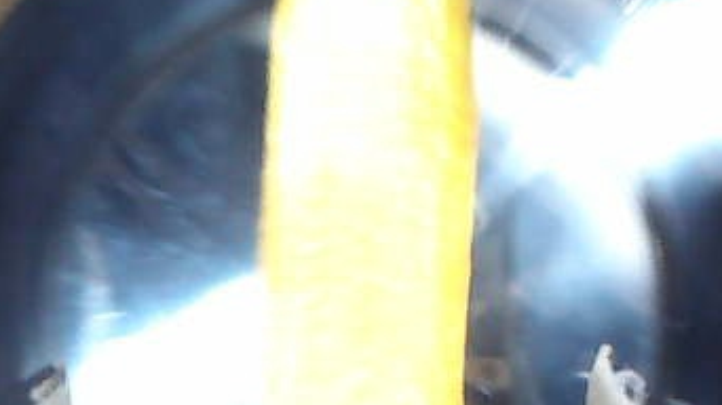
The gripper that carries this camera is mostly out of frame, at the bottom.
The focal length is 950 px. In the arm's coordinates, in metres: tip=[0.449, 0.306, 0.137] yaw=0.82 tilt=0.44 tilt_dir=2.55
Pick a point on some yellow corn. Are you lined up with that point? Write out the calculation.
Yellow corn: pixel (362, 252)
Going straight down, the gripper lands at: (357, 365)
Error right in the image ≈ 0.001 m
Error up in the image ≈ 0.020 m
Image right, in the arm's axes = (cos(yaw), sin(yaw)) = (cos(0.82), sin(0.82)) = (0.682, 0.731)
Image up, in the arm's axes = (-sin(yaw), cos(yaw)) = (-0.731, 0.682)
Move = error right * image right + error up * image up = 0.001 * (0.682, 0.731) + 0.020 * (-0.731, 0.682) = (-0.014, 0.014) m
Target = tip + move = (0.449, 0.306) + (-0.014, 0.014) = (0.435, 0.320) m
Distance to move = sqrt((-0.014)^2 + 0.014^2) = 0.01980 m
Lined up (within 0.02 m)? 0.01980 < 0.02, so yes
